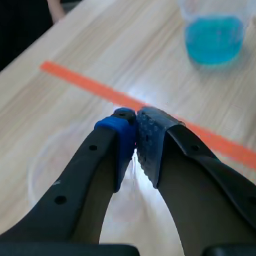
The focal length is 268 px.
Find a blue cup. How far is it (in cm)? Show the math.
Pixel: (214, 32)
Opposite edges: (184, 42), (243, 39)
Span in pixels = sqrt((243 - 184)**2 + (42 - 39)**2) = 59 px
Actual span ~ 7.3 cm
Depth = focal length * actual span / span in pixels = 268 * 7.3 / 59 = 33.2 cm
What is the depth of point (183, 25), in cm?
43.7
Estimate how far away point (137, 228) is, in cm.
26.4
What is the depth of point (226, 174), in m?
0.08
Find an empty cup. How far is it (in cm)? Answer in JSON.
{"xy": [48, 163], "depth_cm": 24.9}
